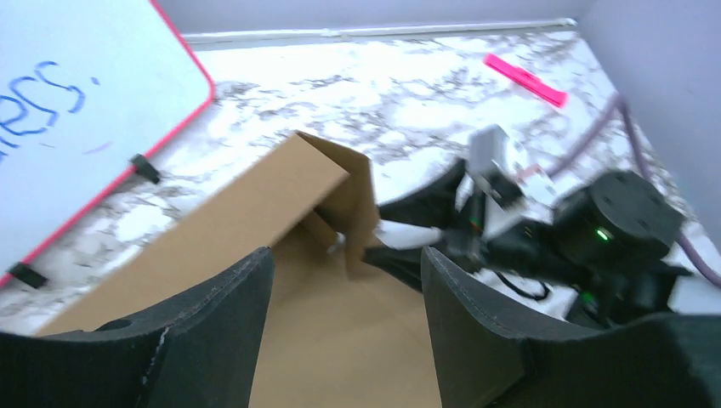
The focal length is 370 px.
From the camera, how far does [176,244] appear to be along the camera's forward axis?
0.807ft

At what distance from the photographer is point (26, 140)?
343 millimetres

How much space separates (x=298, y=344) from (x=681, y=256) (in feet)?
2.017

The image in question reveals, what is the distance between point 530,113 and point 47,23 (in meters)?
0.652

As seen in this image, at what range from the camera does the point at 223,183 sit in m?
0.461

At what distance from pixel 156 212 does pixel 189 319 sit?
406 mm

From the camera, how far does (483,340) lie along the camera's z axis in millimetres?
75

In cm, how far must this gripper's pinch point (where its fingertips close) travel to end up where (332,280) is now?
30.4

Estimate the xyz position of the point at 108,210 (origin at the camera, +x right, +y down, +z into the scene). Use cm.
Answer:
(-29.3, 0.2, 41.7)

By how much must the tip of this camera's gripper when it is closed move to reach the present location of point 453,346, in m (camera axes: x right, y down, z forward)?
(0.031, 0.018, -0.051)

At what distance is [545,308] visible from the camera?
19.21 inches

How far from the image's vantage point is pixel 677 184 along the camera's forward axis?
2.134 feet

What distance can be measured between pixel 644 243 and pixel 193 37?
0.596m

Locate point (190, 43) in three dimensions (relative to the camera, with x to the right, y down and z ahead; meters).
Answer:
(-0.254, -0.240, 0.532)

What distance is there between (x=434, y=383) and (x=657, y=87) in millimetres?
679

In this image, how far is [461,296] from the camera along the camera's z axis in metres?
0.094

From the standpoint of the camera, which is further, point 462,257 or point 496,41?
point 496,41

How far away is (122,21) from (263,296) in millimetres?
398

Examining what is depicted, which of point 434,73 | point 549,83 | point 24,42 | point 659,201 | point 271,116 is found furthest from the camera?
point 549,83

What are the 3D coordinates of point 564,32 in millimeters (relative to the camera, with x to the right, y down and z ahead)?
(410, -360, 747)

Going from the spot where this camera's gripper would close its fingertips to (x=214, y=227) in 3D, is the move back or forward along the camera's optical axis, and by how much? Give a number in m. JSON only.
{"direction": "forward", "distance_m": 0.103}

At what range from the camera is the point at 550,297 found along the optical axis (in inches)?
19.44

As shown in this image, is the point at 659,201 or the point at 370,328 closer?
the point at 659,201

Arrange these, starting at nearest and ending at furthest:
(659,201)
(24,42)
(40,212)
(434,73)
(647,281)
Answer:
(659,201) → (647,281) → (24,42) → (40,212) → (434,73)

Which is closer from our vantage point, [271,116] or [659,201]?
[659,201]

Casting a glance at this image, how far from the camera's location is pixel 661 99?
2.211ft

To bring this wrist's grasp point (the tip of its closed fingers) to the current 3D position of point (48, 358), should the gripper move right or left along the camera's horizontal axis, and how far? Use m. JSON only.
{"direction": "left", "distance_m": 0.032}
